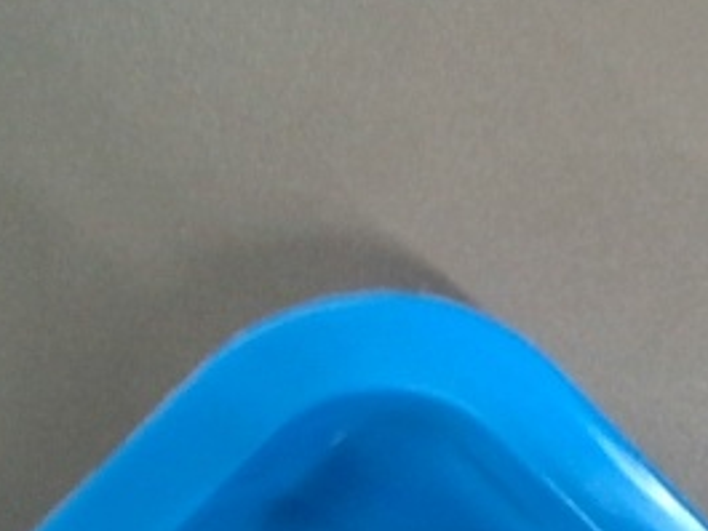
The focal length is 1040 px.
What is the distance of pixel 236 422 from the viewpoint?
0.154 meters

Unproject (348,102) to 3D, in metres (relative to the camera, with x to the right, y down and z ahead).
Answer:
(0.000, -0.027, 0.181)

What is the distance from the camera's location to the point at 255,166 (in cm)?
18.3

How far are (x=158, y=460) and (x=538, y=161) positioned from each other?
0.079 metres

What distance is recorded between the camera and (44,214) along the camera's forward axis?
0.614ft

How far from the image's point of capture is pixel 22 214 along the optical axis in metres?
0.188

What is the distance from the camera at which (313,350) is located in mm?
153

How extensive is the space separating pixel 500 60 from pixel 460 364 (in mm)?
57

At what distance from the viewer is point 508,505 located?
0.178 meters

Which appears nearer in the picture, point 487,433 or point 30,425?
point 487,433

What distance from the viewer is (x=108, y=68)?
0.185 m

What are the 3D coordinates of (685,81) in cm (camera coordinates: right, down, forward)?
(5.6, -3.1, 17.5)

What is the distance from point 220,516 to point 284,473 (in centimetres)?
1.3

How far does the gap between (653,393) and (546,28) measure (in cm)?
6.5

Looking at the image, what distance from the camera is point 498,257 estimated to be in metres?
0.179

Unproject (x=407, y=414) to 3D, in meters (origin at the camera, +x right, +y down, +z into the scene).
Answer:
(0.009, 0.025, 0.175)

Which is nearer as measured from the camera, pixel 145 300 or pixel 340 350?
pixel 340 350

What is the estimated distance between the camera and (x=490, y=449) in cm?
16.1

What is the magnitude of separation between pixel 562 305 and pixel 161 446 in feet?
0.233

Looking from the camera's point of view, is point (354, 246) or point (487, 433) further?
point (354, 246)

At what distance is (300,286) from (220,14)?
1.80 inches
